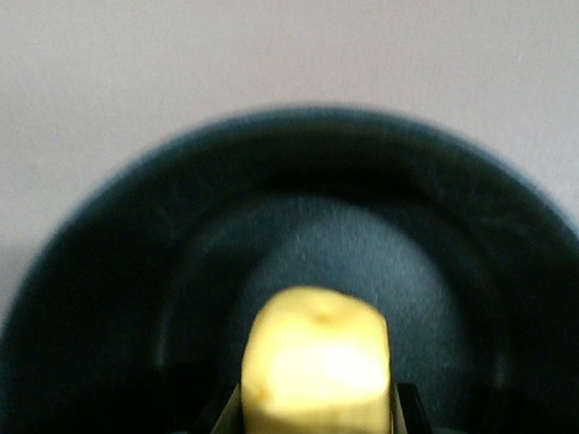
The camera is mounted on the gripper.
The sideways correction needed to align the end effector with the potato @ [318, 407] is 0.002 m right.
